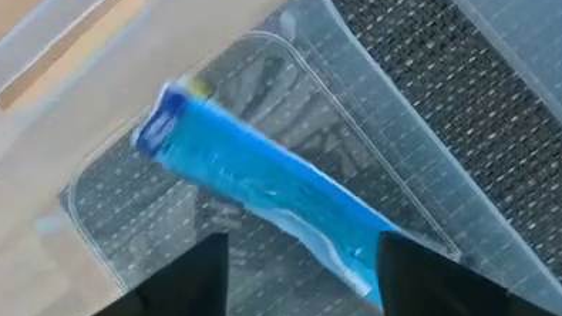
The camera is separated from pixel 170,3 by 20 centimeters.
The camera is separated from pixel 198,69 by 20 centimeters.
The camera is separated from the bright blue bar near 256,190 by 18 centimeters.
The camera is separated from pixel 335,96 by 20 centimeters.
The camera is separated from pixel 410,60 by 20 centimeters.
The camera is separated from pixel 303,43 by 20 centimeters.
